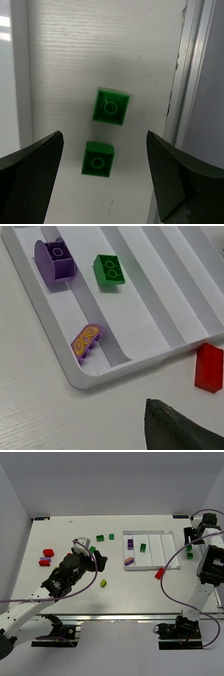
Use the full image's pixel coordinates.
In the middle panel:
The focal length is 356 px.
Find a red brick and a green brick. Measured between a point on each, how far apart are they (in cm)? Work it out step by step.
Red brick: at (209, 367), depth ≈ 48.8 cm
Green brick: at (108, 269), depth ≈ 50.4 cm
Difference across the image ≈ 19.5 cm
Depth difference = 50.4 − 48.8 = 1.6 cm
Distance = √(difference across the image² + depth difference²) = √(19.5² + 1.6²) = 19.6 cm
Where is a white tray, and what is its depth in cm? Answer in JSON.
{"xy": [192, 273], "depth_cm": 58.7}
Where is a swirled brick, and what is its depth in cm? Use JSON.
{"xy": [87, 340], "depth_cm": 42.9}
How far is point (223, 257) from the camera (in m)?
0.634
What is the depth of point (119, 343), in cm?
47.8
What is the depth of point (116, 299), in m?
0.510
